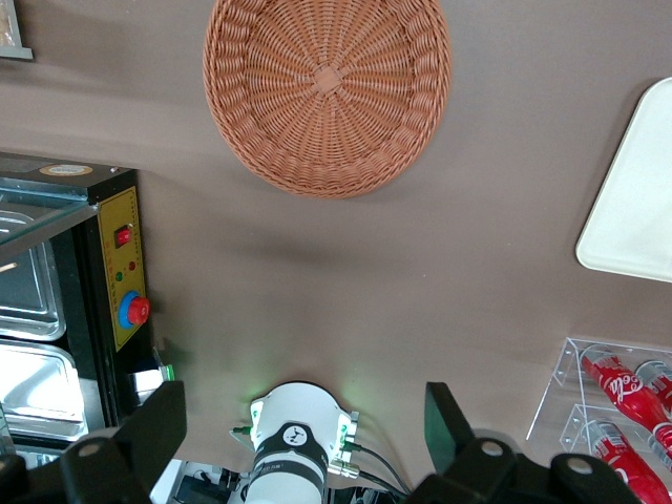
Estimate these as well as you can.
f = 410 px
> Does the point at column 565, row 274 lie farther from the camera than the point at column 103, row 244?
yes
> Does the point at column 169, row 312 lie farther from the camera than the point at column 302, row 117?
yes
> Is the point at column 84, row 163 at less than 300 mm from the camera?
no
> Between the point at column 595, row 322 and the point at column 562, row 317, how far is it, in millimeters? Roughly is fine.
about 55 mm
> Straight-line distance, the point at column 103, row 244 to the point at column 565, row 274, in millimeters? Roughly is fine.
about 664 mm
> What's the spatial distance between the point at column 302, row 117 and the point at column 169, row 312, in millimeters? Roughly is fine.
about 405 mm
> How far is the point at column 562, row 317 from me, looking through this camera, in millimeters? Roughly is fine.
about 653 mm
